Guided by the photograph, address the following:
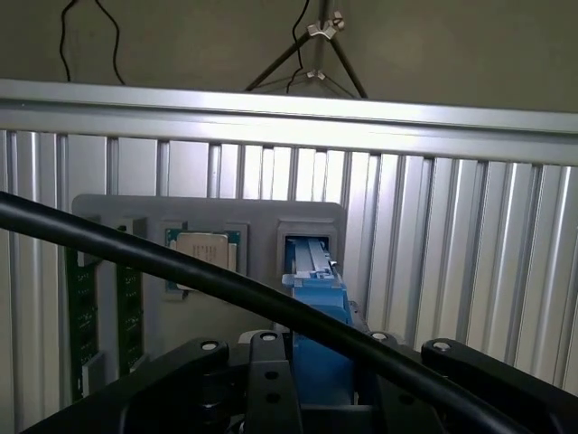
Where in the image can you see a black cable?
[136,253]

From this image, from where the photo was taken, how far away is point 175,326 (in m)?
0.28

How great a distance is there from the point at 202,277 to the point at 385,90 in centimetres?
113.3

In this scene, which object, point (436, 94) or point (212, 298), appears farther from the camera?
point (436, 94)

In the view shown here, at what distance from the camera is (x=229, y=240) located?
255 mm

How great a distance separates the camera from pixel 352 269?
0.893 ft

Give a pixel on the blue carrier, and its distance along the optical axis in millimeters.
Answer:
[316, 298], 122 millimeters

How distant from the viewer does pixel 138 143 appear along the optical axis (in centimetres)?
26.7

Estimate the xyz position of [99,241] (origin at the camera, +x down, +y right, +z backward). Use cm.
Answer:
(0.4, -3.9, -7.3)

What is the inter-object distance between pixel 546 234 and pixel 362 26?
1.01 meters

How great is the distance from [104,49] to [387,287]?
46.17 inches

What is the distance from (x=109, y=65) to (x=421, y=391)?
1.26 metres

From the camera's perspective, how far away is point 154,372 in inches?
3.50

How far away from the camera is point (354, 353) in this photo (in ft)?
0.28

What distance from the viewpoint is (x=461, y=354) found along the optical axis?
3.98 inches

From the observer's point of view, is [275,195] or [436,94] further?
[436,94]

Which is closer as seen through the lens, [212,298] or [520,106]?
[212,298]

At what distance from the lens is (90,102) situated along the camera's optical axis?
0.869 ft

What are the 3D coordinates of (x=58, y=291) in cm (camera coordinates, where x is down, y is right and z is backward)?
(5.7, -18.4, -28.2)
